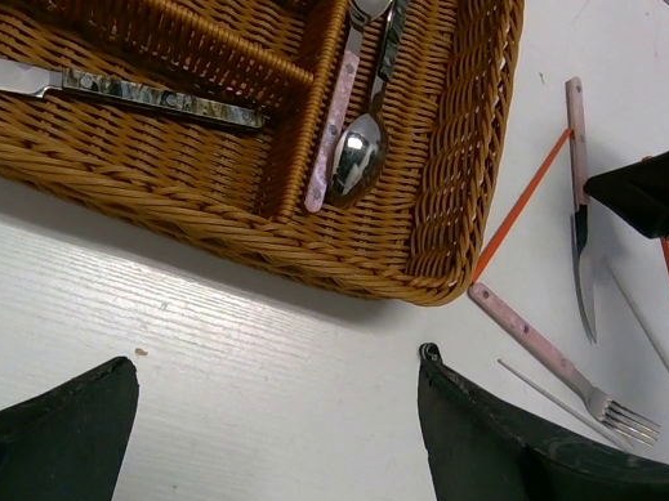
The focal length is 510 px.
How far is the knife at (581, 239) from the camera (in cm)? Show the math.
Actual size ~ 22.9 cm
Edge pixels: (574, 77), (586, 333)
Size in the image = sqrt((586 - 574)**2 + (333 - 77)**2) = 256 px
Distance from the camera = focal length * actual size / size in the image = 510 * 22.9 / 256 = 45.6 cm
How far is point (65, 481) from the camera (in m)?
0.105
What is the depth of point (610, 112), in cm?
46.8
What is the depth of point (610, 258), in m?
0.450
